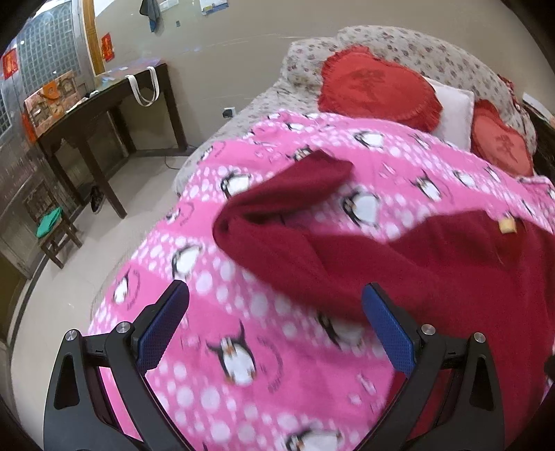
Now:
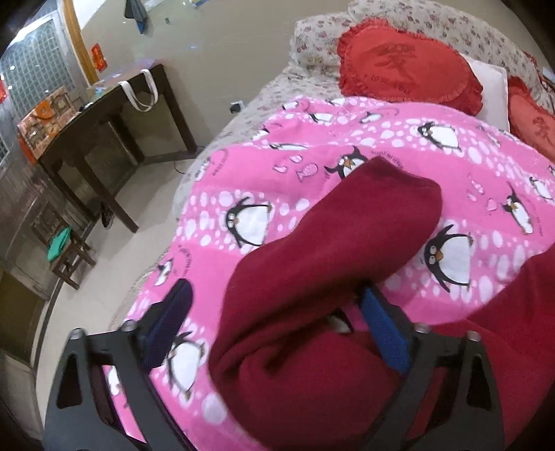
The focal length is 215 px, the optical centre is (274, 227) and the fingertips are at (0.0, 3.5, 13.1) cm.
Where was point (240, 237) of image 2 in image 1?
[229, 195]
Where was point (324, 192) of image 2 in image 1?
[283, 168]
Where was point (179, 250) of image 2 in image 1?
[185, 203]
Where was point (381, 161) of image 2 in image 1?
[320, 151]
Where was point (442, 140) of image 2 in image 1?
[370, 142]
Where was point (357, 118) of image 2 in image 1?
[319, 128]
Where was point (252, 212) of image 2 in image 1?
[238, 179]
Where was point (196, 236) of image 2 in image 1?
[198, 195]
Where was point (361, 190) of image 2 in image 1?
[302, 165]
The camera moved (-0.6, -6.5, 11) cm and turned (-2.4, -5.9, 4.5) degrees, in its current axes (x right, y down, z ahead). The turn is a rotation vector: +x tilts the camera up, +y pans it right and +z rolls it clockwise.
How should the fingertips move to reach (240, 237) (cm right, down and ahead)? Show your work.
In image 1: (229, 195)
Lens distortion: small
Without the rotation = (229, 195) rotated by (2.4, 5.9, -4.5) degrees = (249, 189)
Parallax in y = 189 - 237 = -48 px
Pixels from centre = 189 - 227 = -38 px
Depth = (focal length * move down - pixels from centre * move ahead) / parallax = (215 * (-6.5) - (-38) * 11) / (-48) = (-1397.5 - (-418)) / (-48) = -979.5 / (-48) = 20.4 cm
Right of the camera = (x - centre x) * depth / focal length = (240 - 274) * 20.4 / 215 = -3.2 cm
Down from the camera = (y - centre y) * depth / focal length = (237 - 227) * 20.4 / 215 = 0.9 cm
From the fingertips = (right, down, depth) - fingertips = (-3.2, 0.9, 20.4) - (0.0, 3.5, 13.1) = (-3.2, -2.6, 7.3) cm
Between the fingers? no
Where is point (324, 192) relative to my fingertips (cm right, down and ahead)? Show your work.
In image 1: (283, 168)
Lens distortion: small
Without the rotation = (283, 168) rotated by (2.4, 5.9, -4.5) degrees = (300, 156)
Parallax in y = 156 - 192 = -36 px
Pixels from centre = 156 - 227 = -71 px
Depth = (focal length * move down - pixels from centre * move ahead) / parallax = (215 * (-6.5) - (-71) * 11) / (-36) = (-1397.5 - (-781)) / (-36) = -616.5 / (-36) = 17.1 cm
Right of the camera = (x - centre x) * depth / focal length = (324 - 274) * 17.1 / 215 = 4.0 cm
Down from the camera = (y - centre y) * depth / focal length = (192 - 227) * 17.1 / 215 = -2.8 cm
From the fingertips = (right, down, depth) - fingertips = (4.0, -2.8, 17.1) - (0.0, 3.5, 13.1) = (4.0, -6.3, 4.0) cm
Between the fingers? no
